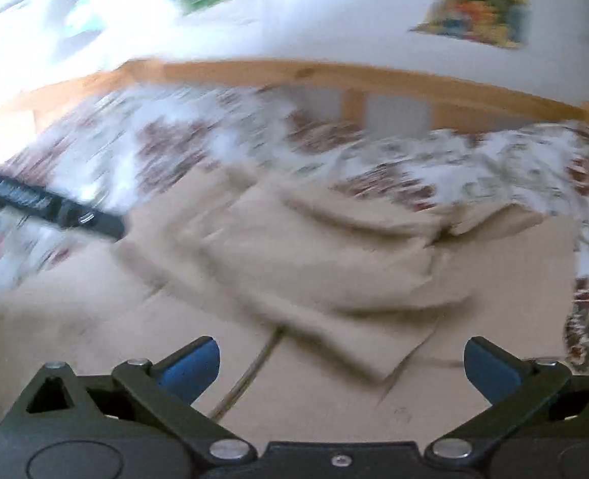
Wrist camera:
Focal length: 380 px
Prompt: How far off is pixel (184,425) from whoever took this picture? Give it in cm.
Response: 6.3 centimeters

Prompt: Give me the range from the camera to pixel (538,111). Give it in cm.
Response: 60.0 centimeters

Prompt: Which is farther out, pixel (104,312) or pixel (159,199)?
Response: pixel (159,199)

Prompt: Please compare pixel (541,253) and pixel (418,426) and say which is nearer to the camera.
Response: pixel (418,426)

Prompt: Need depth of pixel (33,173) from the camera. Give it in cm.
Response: 48.3 centimeters

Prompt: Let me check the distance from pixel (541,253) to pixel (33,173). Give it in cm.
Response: 70.9 centimeters

